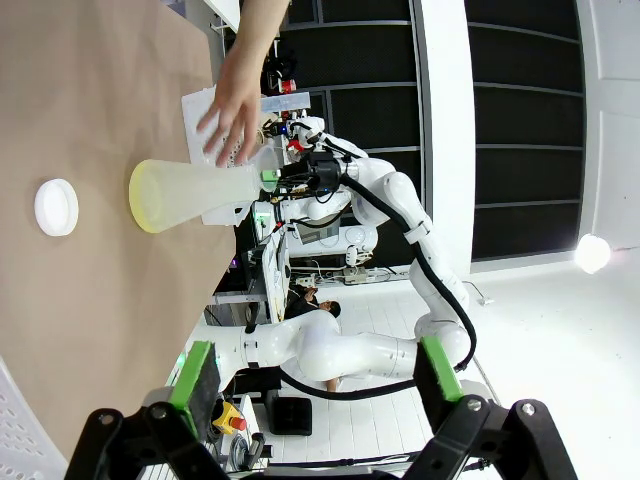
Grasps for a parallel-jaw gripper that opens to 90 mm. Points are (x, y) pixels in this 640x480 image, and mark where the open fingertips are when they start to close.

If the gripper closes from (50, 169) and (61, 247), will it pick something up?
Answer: Yes

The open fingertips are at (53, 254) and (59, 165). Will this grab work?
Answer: Yes

